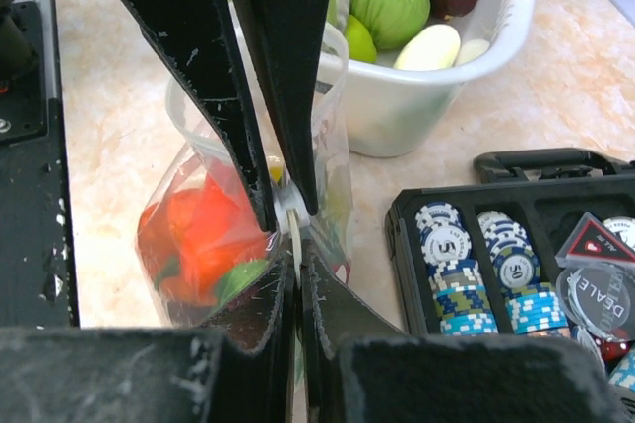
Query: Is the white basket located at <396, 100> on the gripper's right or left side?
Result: right
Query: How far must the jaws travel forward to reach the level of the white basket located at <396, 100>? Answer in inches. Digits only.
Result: 7.1
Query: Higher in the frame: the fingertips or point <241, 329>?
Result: the fingertips
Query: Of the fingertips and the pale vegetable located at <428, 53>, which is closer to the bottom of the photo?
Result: the fingertips
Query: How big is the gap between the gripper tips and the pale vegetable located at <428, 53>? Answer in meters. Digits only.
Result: 0.345
